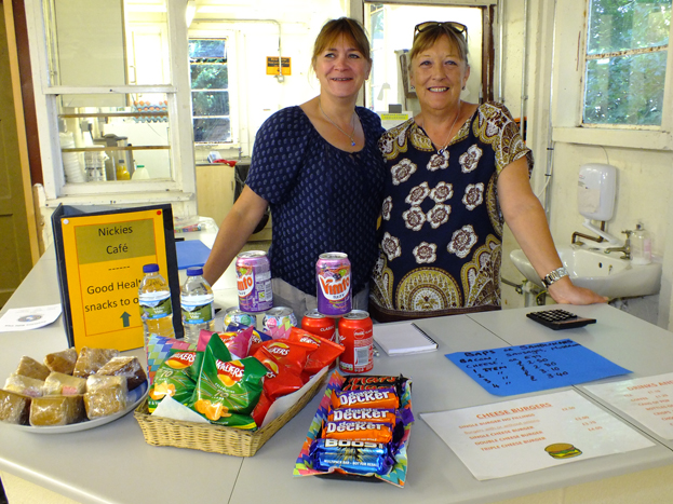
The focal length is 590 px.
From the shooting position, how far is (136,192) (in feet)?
10.3

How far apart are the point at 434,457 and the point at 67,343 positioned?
102 cm

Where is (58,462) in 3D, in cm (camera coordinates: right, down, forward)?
(-45, 34, 97)

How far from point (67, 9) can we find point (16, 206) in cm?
143

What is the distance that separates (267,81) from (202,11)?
3.29 feet

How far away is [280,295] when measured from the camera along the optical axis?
6.01 feet

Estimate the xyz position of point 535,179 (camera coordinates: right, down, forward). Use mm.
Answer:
(1053, -383, 3072)

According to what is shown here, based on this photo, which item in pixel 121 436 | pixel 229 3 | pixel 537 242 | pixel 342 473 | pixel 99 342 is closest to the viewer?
pixel 342 473

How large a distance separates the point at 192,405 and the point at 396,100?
3463mm

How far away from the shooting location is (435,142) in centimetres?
178

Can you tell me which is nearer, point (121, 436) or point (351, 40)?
point (121, 436)

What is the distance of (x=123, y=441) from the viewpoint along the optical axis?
3.37 ft

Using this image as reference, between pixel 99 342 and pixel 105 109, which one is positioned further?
pixel 105 109

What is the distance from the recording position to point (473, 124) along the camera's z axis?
175 centimetres

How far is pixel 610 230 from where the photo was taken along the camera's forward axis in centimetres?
257

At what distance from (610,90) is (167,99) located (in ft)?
7.09

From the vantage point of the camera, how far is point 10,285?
12.6 feet

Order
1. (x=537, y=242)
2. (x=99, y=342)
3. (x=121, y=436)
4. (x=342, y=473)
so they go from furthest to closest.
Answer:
(x=537, y=242) → (x=99, y=342) → (x=121, y=436) → (x=342, y=473)

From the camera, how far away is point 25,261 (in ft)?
12.7

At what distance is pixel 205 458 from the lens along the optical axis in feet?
3.14

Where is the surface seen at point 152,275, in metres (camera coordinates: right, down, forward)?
(-0.42, 0.05, 1.35)

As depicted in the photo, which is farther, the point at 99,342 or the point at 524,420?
the point at 99,342

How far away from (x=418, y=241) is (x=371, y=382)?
730 millimetres
